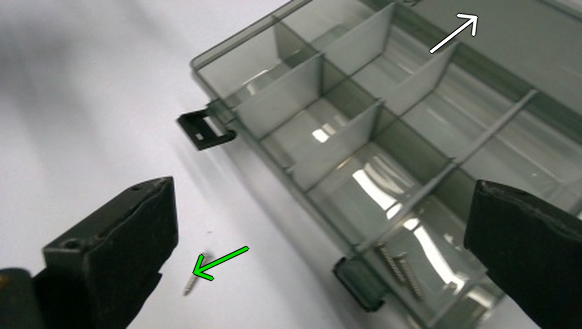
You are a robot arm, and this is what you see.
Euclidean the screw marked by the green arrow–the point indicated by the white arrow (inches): 10.7
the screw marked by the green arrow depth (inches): 6.6
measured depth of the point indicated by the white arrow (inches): 9.1
